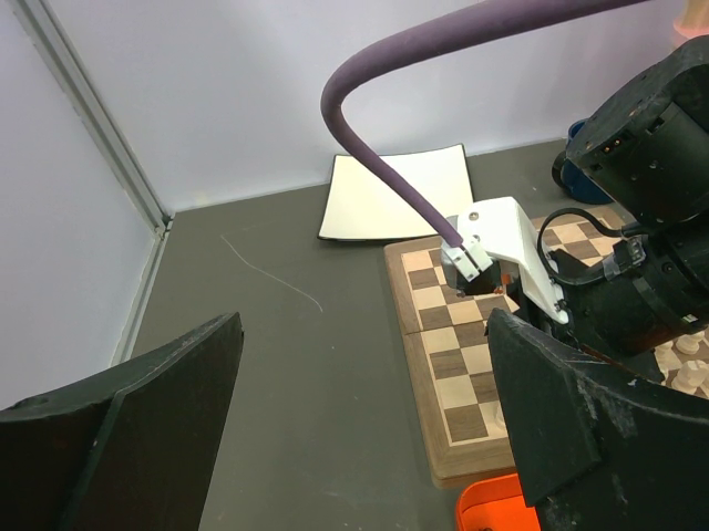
Operator: Depth order question: does the spot at pixel 616,100 come after the spot at pixel 67,166 going away from the camera? Answer in JSON.
Robot: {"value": false}
Operator: Taking depth into account, what's the distance between the spot at pixel 326,440 and the spot at pixel 135,230, in mm? Answer in JSON.
Robot: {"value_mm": 474}
Operator: The spot at pixel 135,230 is how far from the camera, in mm? Answer in JSON.
Robot: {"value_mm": 674}
Operator: the depth at the spot at pixel 653,77, in mm? Answer in JSON.
Robot: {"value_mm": 183}
Operator: Is the separation between the spot at pixel 597,259 and the camera under 200mm? Answer in JSON.
Robot: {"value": false}
